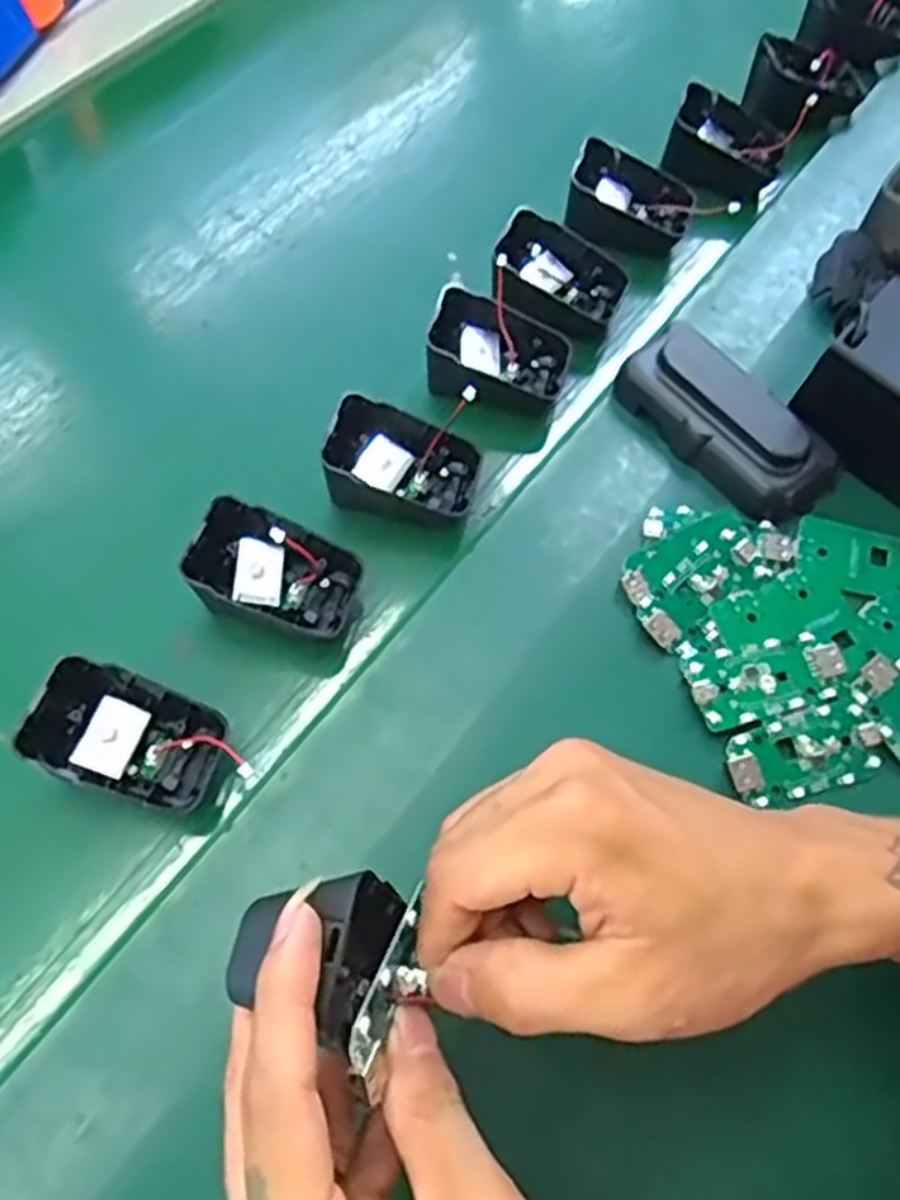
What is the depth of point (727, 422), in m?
0.403
